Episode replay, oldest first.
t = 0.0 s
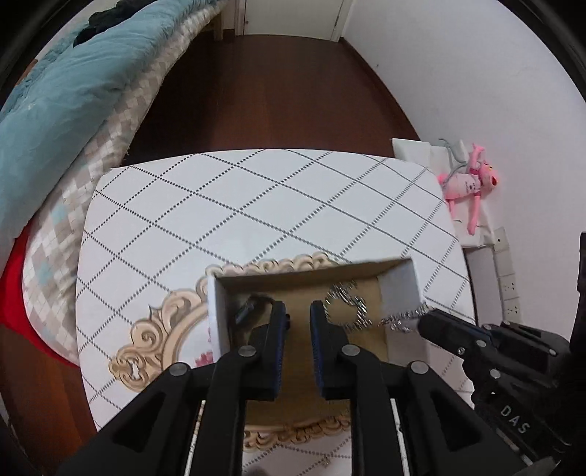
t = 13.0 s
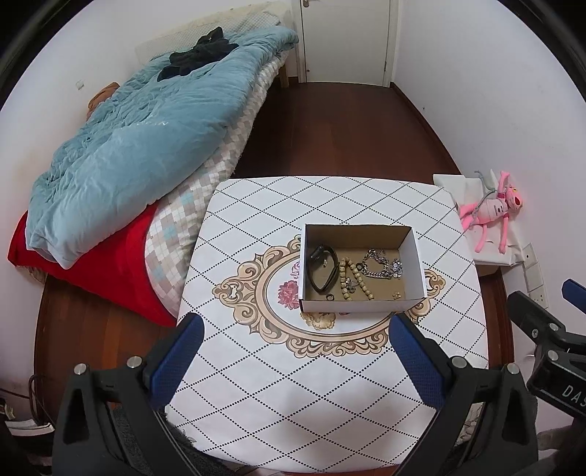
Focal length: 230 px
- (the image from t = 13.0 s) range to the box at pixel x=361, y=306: 11.6 inches
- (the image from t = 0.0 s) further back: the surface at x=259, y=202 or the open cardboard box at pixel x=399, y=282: the surface at x=259, y=202
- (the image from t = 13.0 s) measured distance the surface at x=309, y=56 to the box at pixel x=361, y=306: 88.3 inches
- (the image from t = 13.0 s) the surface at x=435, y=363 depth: 2.6 inches
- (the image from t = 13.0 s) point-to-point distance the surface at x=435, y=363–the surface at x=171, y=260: 17.6 inches
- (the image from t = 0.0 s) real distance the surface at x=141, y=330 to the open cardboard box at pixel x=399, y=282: 10.9 inches
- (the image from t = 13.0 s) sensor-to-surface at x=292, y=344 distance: 12.6 inches
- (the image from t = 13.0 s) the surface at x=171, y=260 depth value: 15.6 inches
